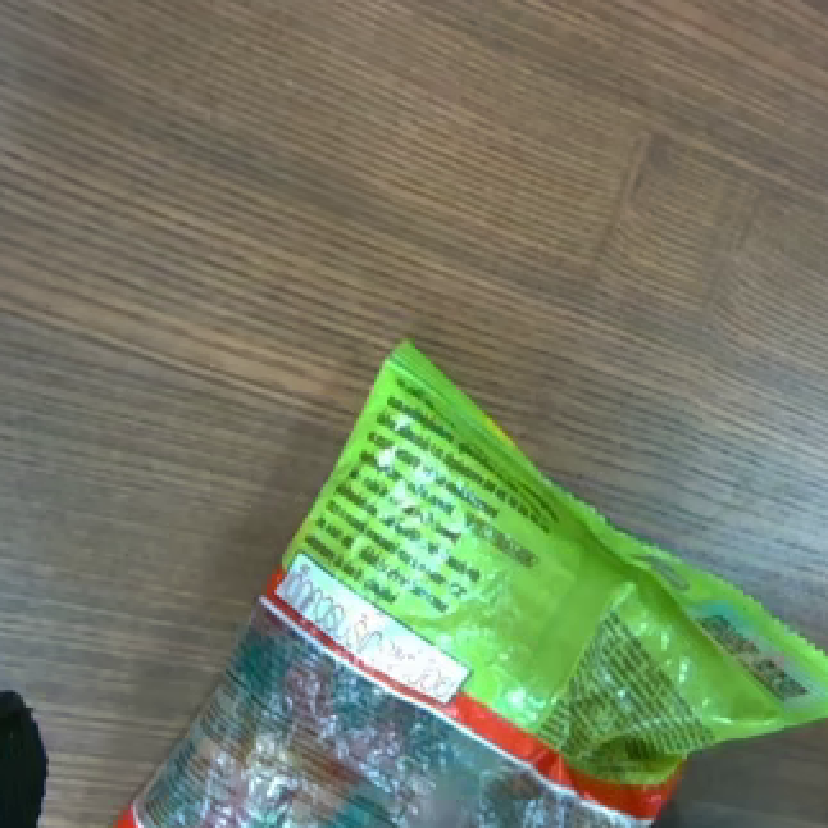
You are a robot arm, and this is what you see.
**whats the distance gripper tips -> the green packet at (493, 660)
I need it in centimeters. Digits only.**
9.7

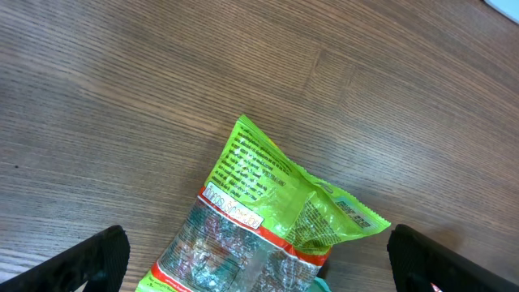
**whats the distance gripper tips -> the green packet at (271, 216)
I need it in centimeters. Digits only.**
9.7

